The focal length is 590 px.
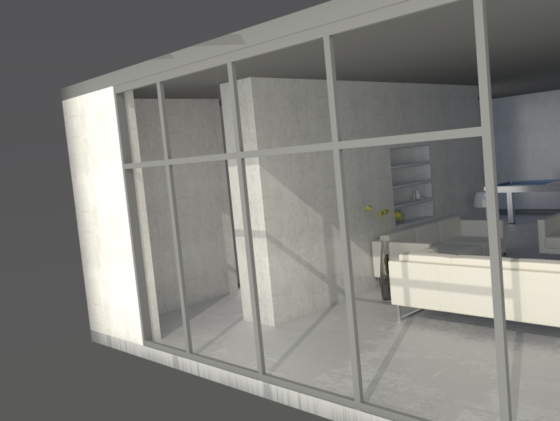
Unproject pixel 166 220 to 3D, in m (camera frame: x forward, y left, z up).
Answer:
(7.04, 1.34, -0.12)

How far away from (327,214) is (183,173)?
6.17 feet

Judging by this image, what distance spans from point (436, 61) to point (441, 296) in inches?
91.4

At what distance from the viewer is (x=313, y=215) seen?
640 cm

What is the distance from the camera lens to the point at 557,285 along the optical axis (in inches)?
181

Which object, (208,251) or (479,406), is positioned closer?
(479,406)

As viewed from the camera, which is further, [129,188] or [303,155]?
[303,155]

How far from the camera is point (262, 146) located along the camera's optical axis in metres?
5.88

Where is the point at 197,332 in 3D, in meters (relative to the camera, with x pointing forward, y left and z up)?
(6.08, 0.84, -1.24)

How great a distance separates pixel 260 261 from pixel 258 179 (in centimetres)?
84

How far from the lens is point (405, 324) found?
18.4 ft

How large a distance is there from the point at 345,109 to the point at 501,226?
9.02 feet

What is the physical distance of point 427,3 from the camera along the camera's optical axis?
3144mm

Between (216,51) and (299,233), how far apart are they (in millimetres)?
2413

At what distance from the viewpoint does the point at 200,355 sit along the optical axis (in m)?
5.19

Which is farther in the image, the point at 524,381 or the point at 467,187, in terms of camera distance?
the point at 467,187

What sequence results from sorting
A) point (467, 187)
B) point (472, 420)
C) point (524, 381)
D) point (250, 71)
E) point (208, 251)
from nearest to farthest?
point (472, 420)
point (524, 381)
point (250, 71)
point (208, 251)
point (467, 187)

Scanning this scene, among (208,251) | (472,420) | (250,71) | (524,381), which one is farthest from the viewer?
(208,251)

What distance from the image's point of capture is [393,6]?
3294mm

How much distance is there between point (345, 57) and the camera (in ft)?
16.7

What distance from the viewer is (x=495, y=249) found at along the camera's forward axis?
3051mm

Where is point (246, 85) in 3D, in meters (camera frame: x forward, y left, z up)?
(5.83, 0.33, 1.23)

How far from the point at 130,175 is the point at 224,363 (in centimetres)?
202
